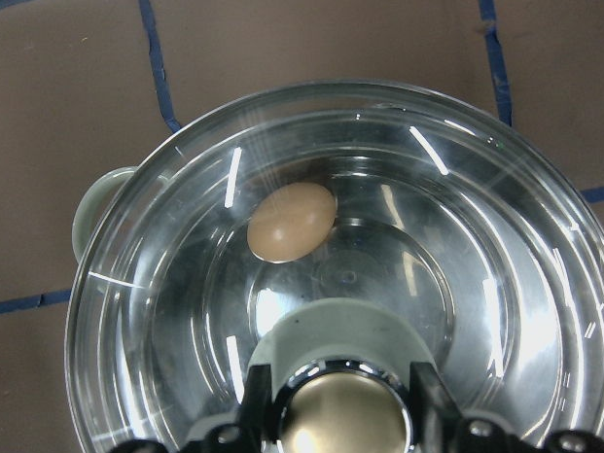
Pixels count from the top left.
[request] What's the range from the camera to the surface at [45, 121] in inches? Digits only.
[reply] 14.0
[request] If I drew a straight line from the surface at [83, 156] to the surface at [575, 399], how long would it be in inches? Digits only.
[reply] 14.1
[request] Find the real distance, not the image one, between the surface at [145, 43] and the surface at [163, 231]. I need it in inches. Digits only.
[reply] 7.6
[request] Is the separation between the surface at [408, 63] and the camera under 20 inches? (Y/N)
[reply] Y
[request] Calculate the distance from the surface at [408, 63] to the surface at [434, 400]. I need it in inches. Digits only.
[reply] 10.0
